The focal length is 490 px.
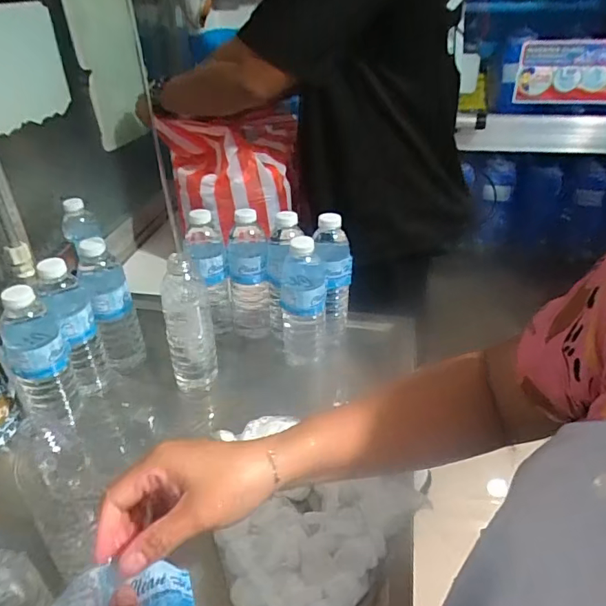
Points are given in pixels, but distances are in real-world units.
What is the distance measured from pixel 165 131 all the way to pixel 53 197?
0.251m

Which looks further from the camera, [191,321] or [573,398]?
[191,321]

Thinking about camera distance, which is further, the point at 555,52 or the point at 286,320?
the point at 555,52

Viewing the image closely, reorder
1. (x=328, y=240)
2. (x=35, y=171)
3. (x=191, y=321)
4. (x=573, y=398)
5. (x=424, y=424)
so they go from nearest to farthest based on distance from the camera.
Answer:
(x=573, y=398)
(x=424, y=424)
(x=191, y=321)
(x=328, y=240)
(x=35, y=171)

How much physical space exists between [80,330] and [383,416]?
428 millimetres

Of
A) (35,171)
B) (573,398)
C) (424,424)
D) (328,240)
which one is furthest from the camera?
(35,171)

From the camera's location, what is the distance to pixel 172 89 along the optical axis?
0.873 metres

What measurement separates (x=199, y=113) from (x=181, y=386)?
512mm

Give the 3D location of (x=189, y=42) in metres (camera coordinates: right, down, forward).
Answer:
(-0.299, -0.684, 1.288)

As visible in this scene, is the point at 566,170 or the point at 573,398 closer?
the point at 573,398

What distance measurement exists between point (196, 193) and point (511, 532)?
784 millimetres

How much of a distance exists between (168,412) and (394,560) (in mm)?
365

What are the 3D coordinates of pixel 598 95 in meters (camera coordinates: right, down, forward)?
(0.811, -0.569, 1.347)

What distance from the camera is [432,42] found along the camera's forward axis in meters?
0.957

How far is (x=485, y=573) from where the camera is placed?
1.141 ft

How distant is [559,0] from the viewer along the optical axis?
226.9 centimetres

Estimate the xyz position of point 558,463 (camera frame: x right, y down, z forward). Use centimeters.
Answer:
(15.4, 9.7, 29.6)

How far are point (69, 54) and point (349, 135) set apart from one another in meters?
0.571

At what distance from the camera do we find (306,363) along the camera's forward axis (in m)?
0.741

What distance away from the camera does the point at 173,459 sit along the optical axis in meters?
0.323

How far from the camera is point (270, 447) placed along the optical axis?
34.6cm

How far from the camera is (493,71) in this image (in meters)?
2.248

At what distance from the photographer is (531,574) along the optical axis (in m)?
0.282
